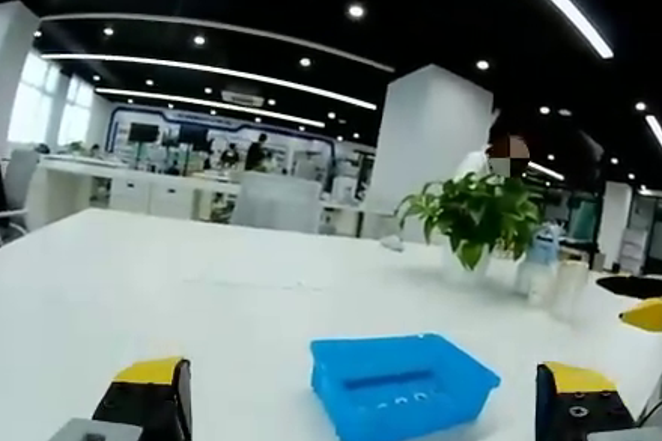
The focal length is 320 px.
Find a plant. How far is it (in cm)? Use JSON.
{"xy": [485, 211], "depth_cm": 74.4}
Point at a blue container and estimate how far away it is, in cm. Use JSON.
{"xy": [390, 390], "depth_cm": 31.2}
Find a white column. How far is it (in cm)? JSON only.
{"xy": [437, 113], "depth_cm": 318.0}
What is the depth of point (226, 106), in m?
4.666
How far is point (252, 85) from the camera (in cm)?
457.5
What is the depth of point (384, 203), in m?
3.577
